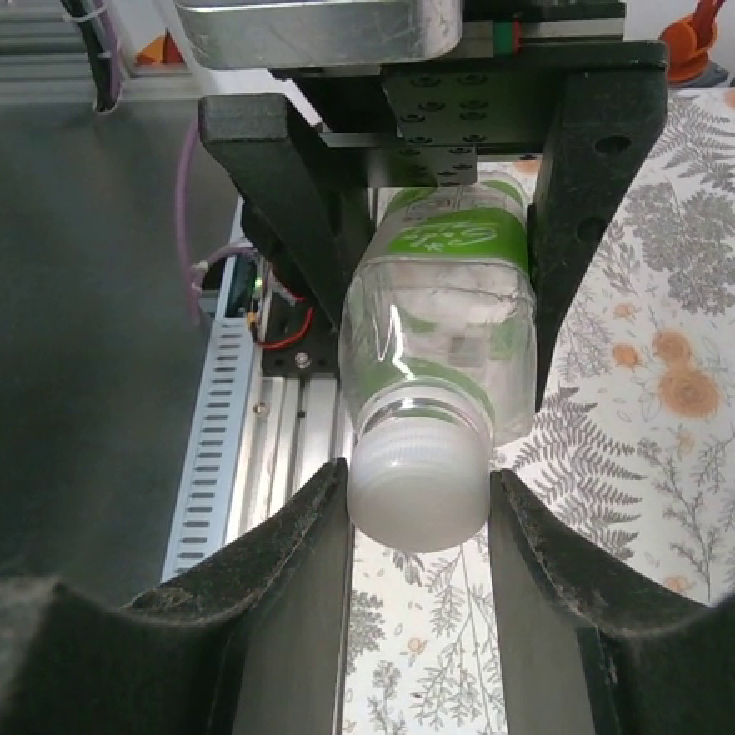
How far into the scene is the white cap, counting from the camera? Use m. No need to be exact.

0.14m

